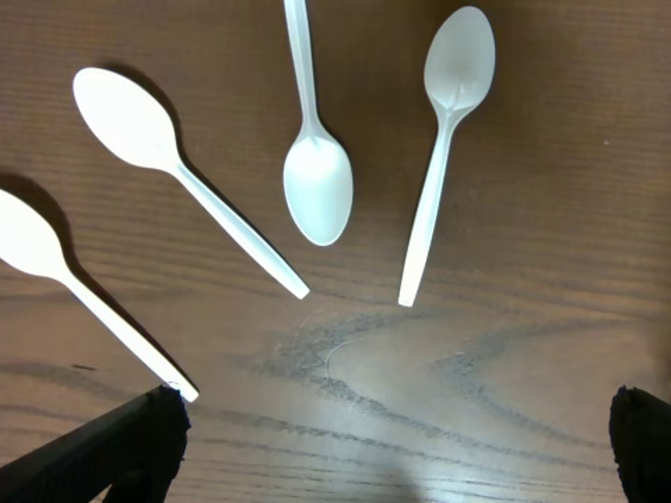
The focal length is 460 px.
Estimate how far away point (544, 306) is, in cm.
25.6
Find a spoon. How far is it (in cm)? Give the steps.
Pixel: (127, 119)
Edge pixels: (79, 71), (304, 296)
Size in the image = √((304 - 79)² + (296 - 71)²) = 318 px
True size ≈ 17.3 cm
Depth = focal length × true size / size in the image = 460 × 17.3 / 318 = 25.0 cm
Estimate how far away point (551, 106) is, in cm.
25.0
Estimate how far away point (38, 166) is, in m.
0.258
